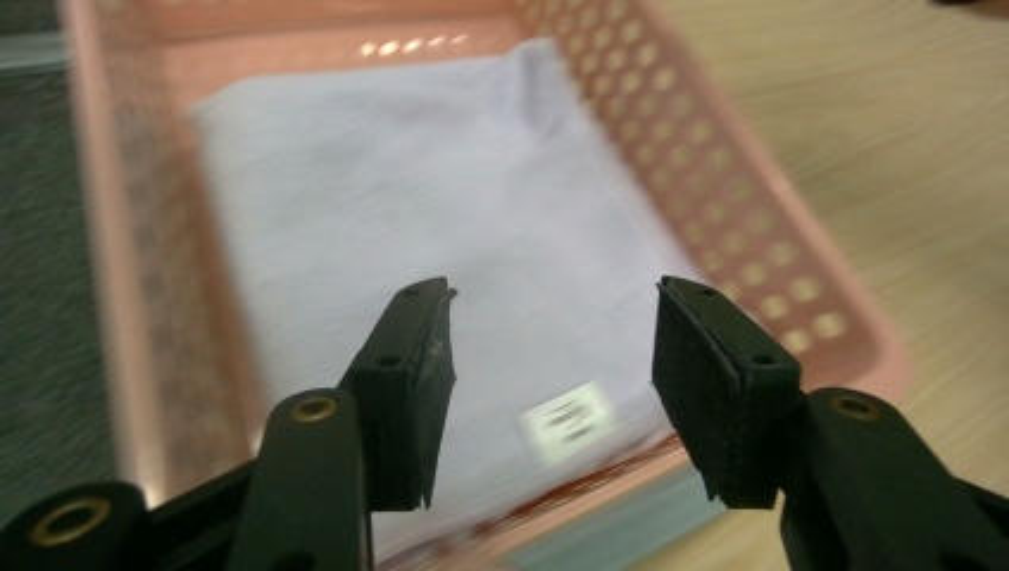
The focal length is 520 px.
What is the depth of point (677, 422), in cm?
9.2
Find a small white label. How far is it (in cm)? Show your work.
Position in the image: (569, 422)
Opposite edges: (530, 443), (607, 405)
Apparent span = √((607 - 530)² + (443 - 405)²) = 86 px
Real span ≈ 3.4 cm
Distance from the camera = focal length · real span / apparent span = 520 · 3.4 / 86 = 20.6 cm
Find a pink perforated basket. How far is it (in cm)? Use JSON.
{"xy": [163, 51], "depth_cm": 25.5}
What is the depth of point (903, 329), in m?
0.286
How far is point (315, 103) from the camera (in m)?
0.218
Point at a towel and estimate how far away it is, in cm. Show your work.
Position in the image: (400, 174)
Opposite edges: (378, 70), (544, 491)
Apparent span = √((544 - 378)² + (491 - 70)²) = 453 px
Real span ≈ 19.1 cm
Distance from the camera = focal length · real span / apparent span = 520 · 19.1 / 453 = 21.9 cm
